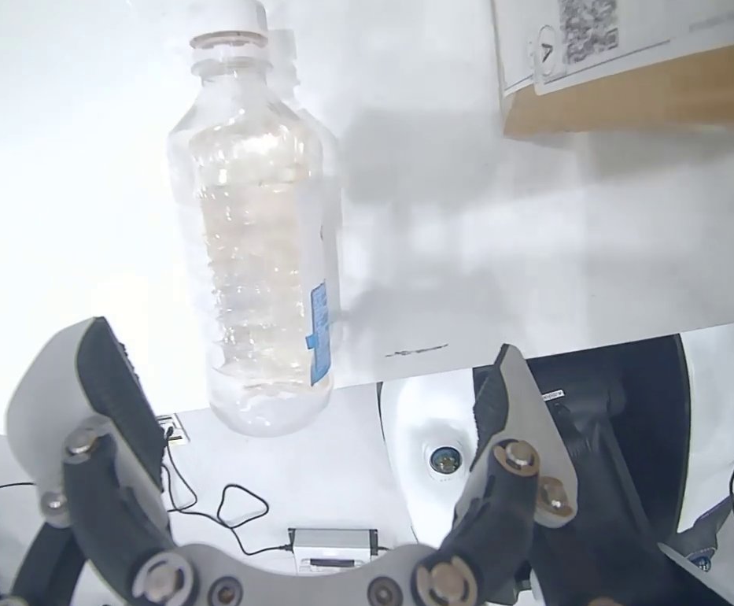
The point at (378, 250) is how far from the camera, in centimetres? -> 21.0 centimetres
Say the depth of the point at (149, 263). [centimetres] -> 20.3 centimetres
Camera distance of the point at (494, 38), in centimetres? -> 17.6 centimetres
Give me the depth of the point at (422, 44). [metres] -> 0.175 metres
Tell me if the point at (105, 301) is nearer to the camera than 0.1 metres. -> No
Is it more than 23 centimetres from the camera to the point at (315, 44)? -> No
